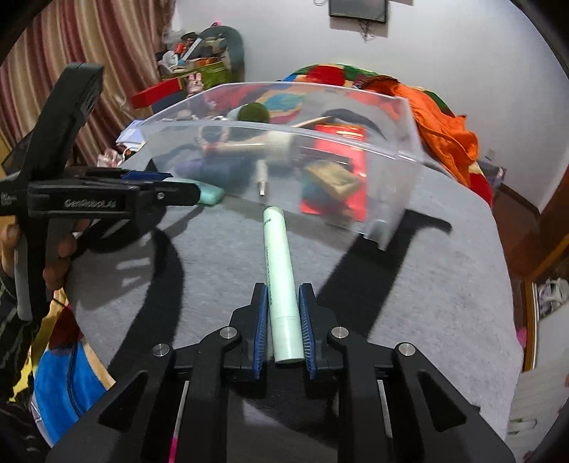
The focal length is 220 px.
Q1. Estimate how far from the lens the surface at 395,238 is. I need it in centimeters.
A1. ~15.2 cm

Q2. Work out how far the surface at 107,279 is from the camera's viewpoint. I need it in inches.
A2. ~5.2 in

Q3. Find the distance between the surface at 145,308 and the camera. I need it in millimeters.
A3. ~119 mm

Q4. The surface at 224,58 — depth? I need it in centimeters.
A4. ~132.3 cm

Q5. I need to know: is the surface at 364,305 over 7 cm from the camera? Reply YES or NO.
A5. YES

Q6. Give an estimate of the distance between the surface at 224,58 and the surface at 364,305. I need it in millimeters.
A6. ~1984 mm

